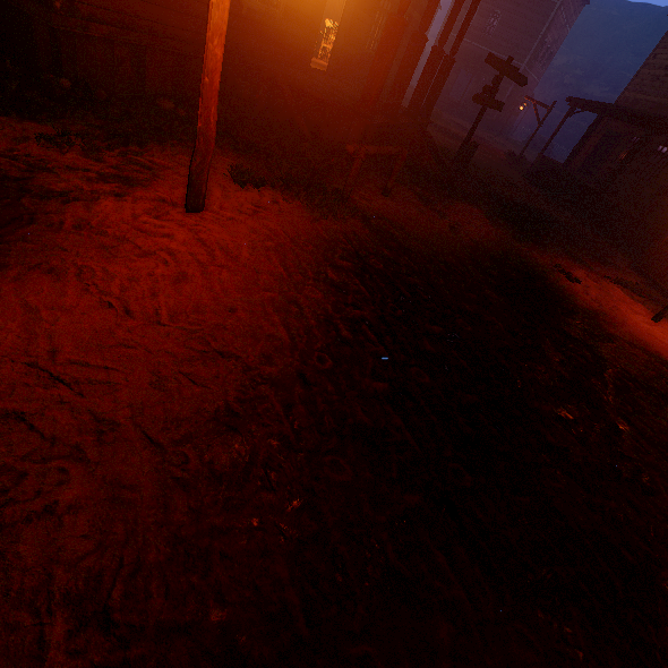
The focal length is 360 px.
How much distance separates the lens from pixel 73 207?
349 cm

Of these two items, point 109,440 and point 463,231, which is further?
point 463,231

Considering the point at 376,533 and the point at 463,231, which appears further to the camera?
the point at 463,231

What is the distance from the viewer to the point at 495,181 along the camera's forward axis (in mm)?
13484

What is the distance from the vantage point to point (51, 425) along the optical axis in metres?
2.03

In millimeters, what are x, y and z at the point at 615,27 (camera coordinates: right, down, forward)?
(42977, -46828, 53629)

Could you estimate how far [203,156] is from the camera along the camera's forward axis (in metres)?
3.81

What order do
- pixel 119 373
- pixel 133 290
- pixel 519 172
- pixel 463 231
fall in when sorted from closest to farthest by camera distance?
1. pixel 119 373
2. pixel 133 290
3. pixel 463 231
4. pixel 519 172

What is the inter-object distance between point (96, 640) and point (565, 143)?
54259 millimetres

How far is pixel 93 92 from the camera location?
4894 millimetres

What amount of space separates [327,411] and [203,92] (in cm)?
318

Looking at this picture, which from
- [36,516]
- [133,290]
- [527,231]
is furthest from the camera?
[527,231]

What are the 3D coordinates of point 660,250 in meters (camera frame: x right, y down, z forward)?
(9.31, -2.38, 10.09)

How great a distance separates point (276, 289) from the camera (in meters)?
3.69

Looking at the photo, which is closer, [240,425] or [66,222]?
[240,425]

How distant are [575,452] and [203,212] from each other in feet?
15.4

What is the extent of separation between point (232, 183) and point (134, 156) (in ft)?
4.03

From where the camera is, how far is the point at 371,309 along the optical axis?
4.03 meters

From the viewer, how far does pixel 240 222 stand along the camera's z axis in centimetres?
444

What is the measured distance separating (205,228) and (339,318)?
1.82m

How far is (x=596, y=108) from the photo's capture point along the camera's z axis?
53.0 feet

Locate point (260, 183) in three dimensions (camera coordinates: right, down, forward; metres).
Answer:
(-1.09, -2.24, 5.39)

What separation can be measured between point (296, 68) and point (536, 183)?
1268cm
